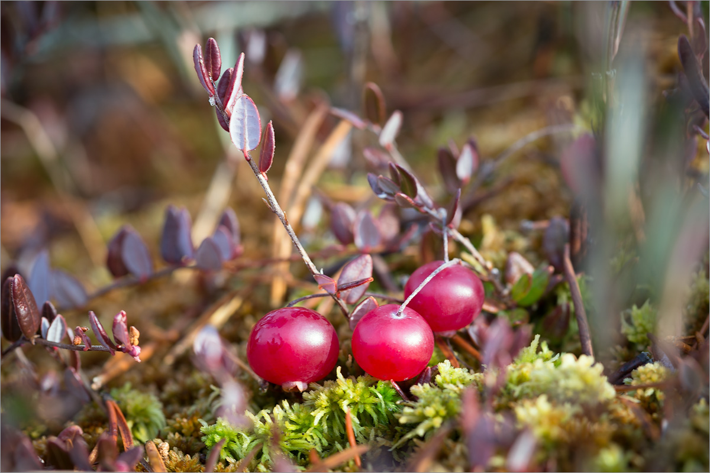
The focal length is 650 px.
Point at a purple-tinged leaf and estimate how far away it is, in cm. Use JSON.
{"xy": [25, 307], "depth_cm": 8.8}
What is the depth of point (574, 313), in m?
0.09
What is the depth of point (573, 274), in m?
0.10
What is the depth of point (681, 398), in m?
0.08
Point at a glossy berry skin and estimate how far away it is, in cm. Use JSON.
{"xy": [292, 346], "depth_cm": 8.1}
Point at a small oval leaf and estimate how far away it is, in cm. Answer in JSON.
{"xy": [245, 125], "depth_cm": 8.1}
